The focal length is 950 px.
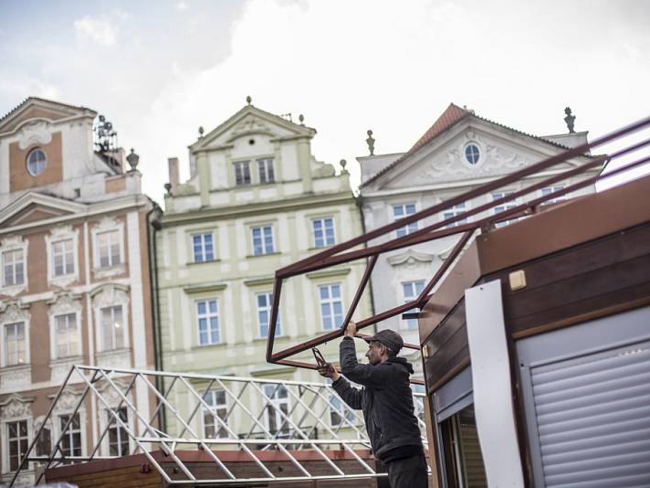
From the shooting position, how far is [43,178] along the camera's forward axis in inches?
1262

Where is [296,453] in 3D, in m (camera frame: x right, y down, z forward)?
(-0.48, 3.50, 15.85)

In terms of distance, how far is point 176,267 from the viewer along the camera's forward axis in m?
29.9

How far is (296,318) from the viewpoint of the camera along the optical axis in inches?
1153

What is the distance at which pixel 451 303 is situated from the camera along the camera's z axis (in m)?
7.22

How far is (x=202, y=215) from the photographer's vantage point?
30148 millimetres

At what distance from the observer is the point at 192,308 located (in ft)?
97.6

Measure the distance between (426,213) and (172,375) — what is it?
11.1 m

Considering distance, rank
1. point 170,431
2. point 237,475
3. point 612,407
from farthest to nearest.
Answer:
point 170,431 > point 237,475 > point 612,407

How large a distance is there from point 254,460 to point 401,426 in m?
8.67

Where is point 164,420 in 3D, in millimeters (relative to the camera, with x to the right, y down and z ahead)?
(-4953, 5461, 29246)

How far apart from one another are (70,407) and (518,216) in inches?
979

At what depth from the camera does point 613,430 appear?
544cm

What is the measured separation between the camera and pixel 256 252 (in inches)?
1182

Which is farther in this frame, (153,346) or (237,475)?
(153,346)

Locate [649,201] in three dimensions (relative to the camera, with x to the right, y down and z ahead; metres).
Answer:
(1.85, -0.24, 5.43)

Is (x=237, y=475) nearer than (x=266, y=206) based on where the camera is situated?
Yes

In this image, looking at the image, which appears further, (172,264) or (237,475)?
(172,264)

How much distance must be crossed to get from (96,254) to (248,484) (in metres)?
17.0

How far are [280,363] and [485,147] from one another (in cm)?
2222

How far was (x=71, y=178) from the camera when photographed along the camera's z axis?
31.6m

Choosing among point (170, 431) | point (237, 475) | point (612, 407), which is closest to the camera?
point (612, 407)

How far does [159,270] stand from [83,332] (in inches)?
124
